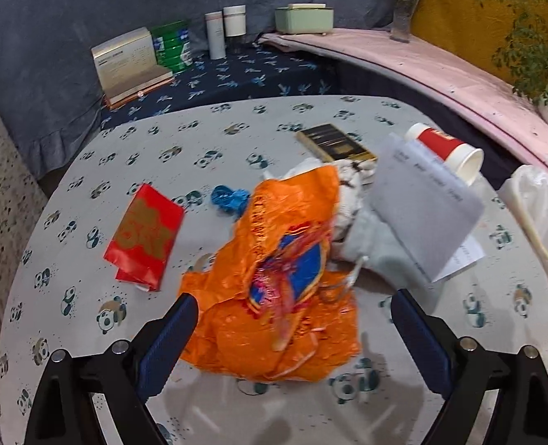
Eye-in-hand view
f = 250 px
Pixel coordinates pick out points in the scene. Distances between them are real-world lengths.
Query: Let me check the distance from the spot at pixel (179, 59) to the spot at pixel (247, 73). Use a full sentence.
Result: The distance from the spot at pixel (179, 59) to the spot at pixel (247, 73) is 277 millimetres.
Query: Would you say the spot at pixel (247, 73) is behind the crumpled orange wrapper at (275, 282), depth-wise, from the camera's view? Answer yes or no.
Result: yes
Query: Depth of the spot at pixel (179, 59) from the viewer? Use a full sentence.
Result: Relative to the camera, the spot at pixel (179, 59) sits at a depth of 671 millimetres.
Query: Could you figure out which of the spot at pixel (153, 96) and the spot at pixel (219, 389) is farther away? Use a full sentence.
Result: Of the spot at pixel (153, 96) and the spot at pixel (219, 389), the one sitting further away is the spot at pixel (153, 96).
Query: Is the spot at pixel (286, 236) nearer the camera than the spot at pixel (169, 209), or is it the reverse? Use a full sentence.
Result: For the spot at pixel (286, 236) versus the spot at pixel (169, 209), closer to the camera is the spot at pixel (286, 236).
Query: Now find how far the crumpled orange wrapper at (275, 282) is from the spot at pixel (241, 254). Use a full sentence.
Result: A straight line from the spot at pixel (241, 254) to the crumpled orange wrapper at (275, 282) would be 32 millimetres long.
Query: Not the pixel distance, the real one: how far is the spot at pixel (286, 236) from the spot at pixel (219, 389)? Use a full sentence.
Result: The vector from the spot at pixel (286, 236) to the spot at pixel (219, 389) has a length of 119 millimetres.
